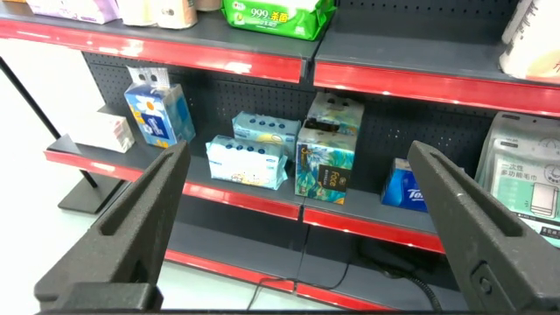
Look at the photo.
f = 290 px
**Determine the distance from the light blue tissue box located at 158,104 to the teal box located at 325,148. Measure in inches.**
18.3 inches

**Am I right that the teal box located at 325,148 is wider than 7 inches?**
nope

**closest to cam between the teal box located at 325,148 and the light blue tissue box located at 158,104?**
the teal box

